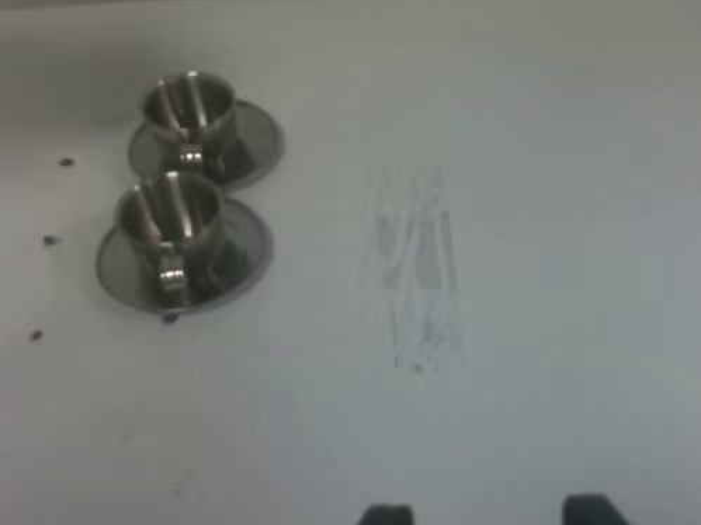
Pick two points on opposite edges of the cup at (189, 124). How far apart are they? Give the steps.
Physical size ≈ 5.0 cm
Opposite edges: (150, 126), (237, 122)
Size in pixels = √((237 − 150)² + (126 − 122)²) = 87 px
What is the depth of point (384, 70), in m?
0.618
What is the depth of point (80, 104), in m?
0.587
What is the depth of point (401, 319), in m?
0.467
